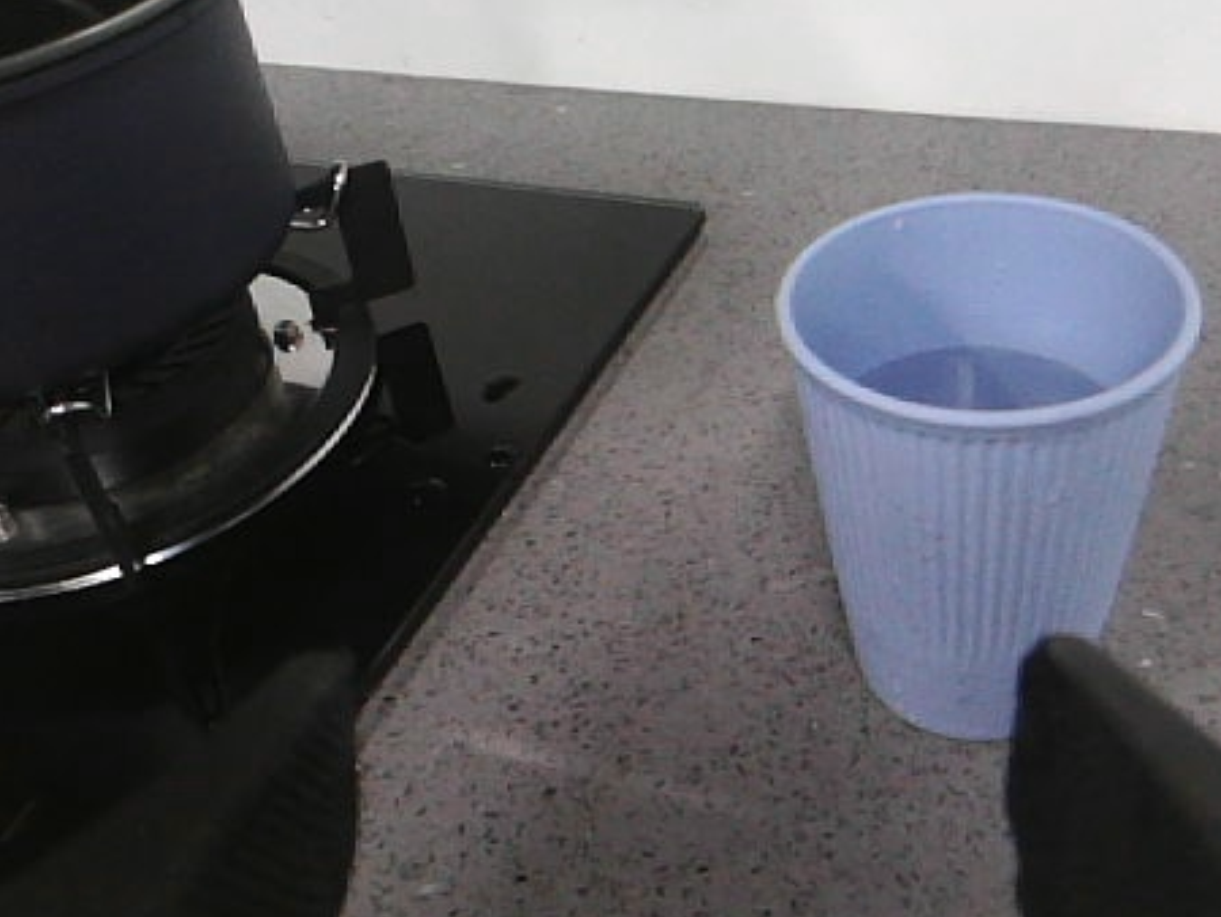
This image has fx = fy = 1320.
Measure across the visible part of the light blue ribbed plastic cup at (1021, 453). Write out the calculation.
True size ≈ 7.1 cm
Opposite edges: (819, 499), (1164, 422)
Size in the image = sqrt((1164 - 819)^2 + (499 - 422)^2) = 353 px
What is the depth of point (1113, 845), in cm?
9.3
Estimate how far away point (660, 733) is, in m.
0.321
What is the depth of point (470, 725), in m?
0.329
